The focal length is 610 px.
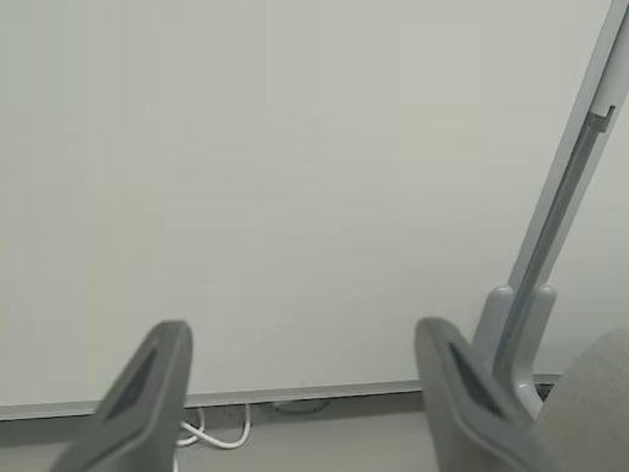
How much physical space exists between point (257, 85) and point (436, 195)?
26.2 cm

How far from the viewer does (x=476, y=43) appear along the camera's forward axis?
681 mm

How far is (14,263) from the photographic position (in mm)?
615

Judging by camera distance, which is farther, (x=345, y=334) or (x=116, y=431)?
(x=345, y=334)

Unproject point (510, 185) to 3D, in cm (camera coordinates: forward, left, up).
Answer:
(77.6, -25.3, 6.4)

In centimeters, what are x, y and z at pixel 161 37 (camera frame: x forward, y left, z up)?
(57.6, 14.0, 18.3)

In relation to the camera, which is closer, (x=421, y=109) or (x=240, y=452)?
(x=421, y=109)

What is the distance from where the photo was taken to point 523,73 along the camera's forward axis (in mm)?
715

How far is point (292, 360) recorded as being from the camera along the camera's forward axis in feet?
2.561

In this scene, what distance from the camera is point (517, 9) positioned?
67.9cm

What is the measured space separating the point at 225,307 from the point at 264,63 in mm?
281

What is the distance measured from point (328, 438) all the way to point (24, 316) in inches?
17.22

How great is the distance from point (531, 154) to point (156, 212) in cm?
46.4

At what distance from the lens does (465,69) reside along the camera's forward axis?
68.8 cm

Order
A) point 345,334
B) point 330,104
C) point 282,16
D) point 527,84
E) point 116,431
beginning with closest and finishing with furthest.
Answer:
1. point 116,431
2. point 282,16
3. point 330,104
4. point 527,84
5. point 345,334

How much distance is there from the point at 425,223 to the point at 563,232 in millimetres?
223

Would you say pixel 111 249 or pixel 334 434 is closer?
pixel 111 249

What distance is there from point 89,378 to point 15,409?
0.090m

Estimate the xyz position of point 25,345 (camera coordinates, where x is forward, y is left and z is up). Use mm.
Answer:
(655, 318, -122)

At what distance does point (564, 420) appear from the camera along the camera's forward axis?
0.613m

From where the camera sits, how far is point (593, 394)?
1.922ft

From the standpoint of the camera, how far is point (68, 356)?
67.6 cm

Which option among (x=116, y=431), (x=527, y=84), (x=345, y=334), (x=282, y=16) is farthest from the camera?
(x=345, y=334)
